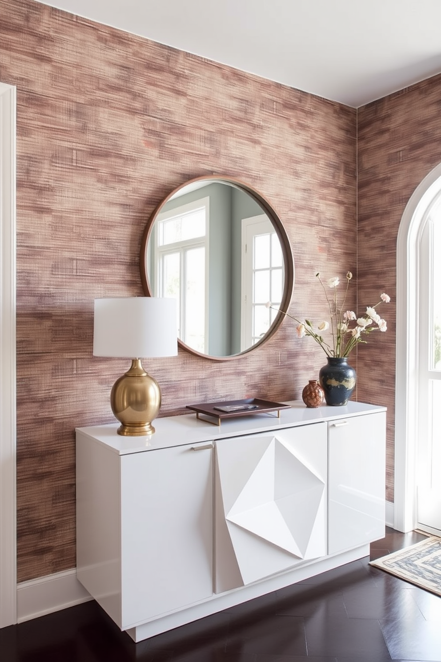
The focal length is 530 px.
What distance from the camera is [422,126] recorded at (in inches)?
120

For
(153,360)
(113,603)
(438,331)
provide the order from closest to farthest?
(113,603) < (153,360) < (438,331)

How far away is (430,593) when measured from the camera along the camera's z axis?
2.43 metres

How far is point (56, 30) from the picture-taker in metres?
2.31

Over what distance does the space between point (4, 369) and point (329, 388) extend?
1.68 meters

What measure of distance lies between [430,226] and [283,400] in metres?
1.34

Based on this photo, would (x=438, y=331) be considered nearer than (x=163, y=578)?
No

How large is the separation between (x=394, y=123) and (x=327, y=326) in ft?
4.29

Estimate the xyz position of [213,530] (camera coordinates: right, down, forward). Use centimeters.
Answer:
(-3, 84, 222)

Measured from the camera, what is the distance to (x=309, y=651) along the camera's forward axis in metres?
2.03

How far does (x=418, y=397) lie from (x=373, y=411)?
20.7 inches

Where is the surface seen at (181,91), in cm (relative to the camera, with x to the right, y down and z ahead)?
(-20, -121, 268)

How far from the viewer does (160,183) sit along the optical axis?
261 centimetres

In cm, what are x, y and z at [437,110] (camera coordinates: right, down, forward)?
(121, -124, 296)

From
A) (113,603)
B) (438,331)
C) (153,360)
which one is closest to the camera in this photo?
(113,603)

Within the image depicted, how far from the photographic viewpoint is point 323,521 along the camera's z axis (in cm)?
258

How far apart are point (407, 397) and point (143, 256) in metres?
1.76

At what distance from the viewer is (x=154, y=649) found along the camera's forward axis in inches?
80.4

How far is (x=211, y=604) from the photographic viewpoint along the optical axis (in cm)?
228

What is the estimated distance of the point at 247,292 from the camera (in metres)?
2.91

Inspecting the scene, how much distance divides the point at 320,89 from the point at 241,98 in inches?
22.3

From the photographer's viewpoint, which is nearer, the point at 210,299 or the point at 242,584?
the point at 242,584
